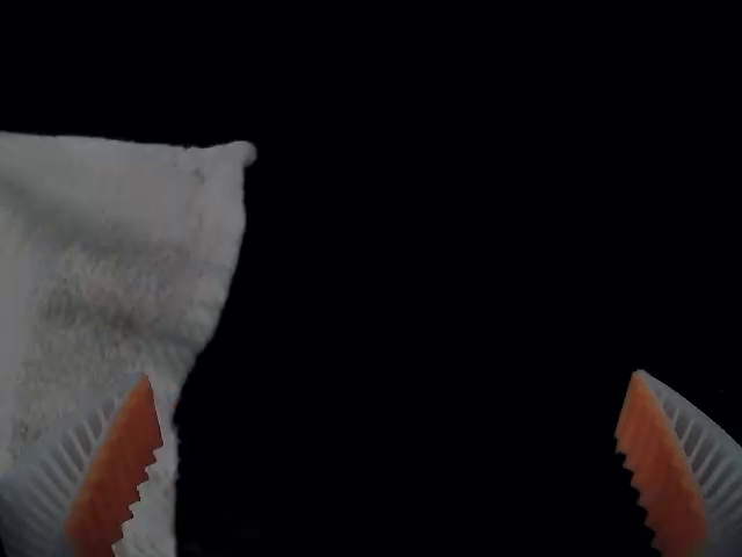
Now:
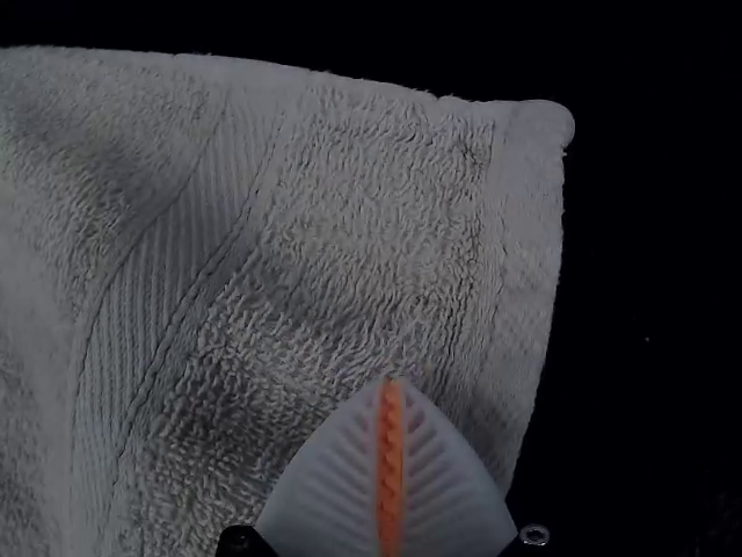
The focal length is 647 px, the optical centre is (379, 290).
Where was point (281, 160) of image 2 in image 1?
[109, 192]
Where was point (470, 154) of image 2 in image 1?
[200, 176]
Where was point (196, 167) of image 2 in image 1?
[66, 199]
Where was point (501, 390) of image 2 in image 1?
[214, 300]
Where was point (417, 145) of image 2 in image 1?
[177, 176]
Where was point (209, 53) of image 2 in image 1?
[75, 134]
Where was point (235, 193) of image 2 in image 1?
[85, 211]
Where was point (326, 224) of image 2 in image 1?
[129, 223]
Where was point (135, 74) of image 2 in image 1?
[35, 149]
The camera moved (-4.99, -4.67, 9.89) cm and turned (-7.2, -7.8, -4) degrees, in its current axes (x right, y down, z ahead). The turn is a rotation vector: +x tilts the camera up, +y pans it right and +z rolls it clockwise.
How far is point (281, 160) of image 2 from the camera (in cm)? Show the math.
In image 1: (109, 192)
Lens distortion: too large to triangulate
Estimated depth ~ 14.0 cm
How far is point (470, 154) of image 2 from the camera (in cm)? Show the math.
In image 1: (200, 176)
Lens distortion: too large to triangulate
Estimated depth ~ 13.4 cm
